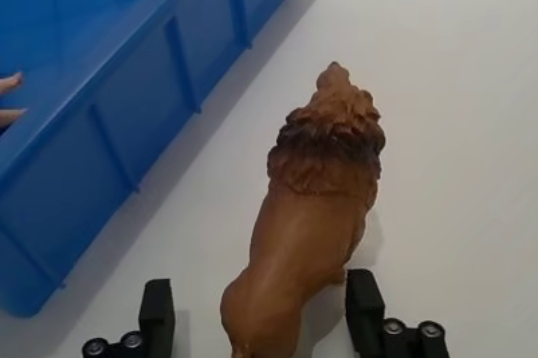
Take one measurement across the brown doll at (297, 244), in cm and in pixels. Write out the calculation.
Actual size ~ 2.8 cm
Edge pixels: (254, 230), (347, 260)
Size in pixels = sqrt((347 - 254)**2 + (260 - 230)**2) = 98 px
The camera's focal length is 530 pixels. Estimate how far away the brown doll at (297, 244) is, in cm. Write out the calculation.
Distance from the camera = focal length * actual size / size in pixels = 530 * 2.8 / 98 = 15.1 cm
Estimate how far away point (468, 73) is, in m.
0.24
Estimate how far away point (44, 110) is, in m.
0.15
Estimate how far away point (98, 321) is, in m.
0.19
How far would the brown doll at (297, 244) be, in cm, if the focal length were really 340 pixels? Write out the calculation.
Distance from the camera = focal length * actual size / size in pixels = 340 * 2.8 / 98 = 9.7 cm
